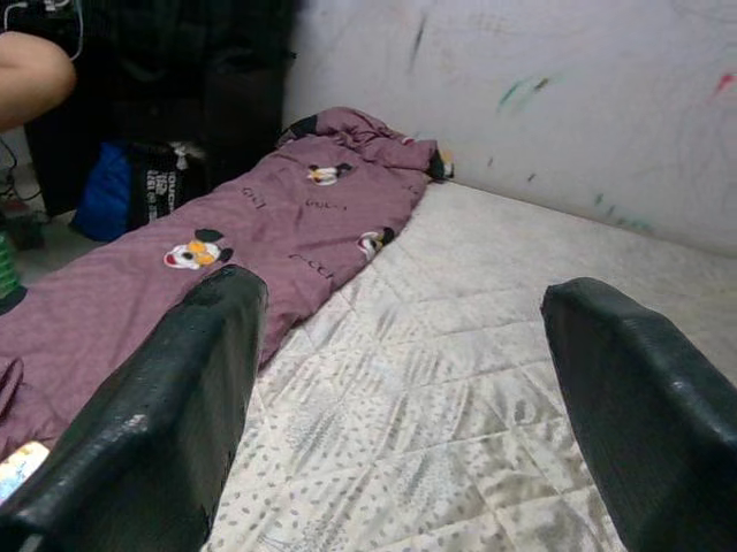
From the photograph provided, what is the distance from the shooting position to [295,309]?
70.2 cm

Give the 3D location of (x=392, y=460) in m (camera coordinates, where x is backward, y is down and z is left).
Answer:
(-0.530, 0.213, -0.027)

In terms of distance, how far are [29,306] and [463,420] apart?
1.956ft

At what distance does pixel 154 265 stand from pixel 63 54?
0.541 metres

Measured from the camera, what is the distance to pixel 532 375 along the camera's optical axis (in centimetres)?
68.5

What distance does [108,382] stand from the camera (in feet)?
0.202

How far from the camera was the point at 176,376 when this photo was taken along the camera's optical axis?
61mm

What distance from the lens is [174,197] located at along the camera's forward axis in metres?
1.289

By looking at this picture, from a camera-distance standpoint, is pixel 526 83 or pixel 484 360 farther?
pixel 526 83

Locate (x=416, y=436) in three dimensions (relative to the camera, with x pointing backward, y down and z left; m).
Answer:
(-0.564, 0.197, -0.058)

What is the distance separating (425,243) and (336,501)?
60.6cm

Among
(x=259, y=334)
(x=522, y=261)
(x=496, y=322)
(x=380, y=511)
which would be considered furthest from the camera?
(x=522, y=261)

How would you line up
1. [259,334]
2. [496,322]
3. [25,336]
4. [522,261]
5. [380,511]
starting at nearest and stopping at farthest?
[259,334]
[380,511]
[25,336]
[496,322]
[522,261]

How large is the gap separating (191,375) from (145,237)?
0.857 m

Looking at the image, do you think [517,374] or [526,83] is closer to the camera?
[517,374]

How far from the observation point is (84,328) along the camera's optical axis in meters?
0.609

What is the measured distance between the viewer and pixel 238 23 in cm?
101.8

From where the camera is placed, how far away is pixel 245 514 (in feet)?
1.501

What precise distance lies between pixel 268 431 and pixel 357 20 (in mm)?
1114

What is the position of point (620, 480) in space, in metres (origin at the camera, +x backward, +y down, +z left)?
(-0.074, 0.033, -0.040)

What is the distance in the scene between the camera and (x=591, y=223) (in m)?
1.207

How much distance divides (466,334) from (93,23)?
1.060m

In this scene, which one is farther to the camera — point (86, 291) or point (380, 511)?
point (86, 291)
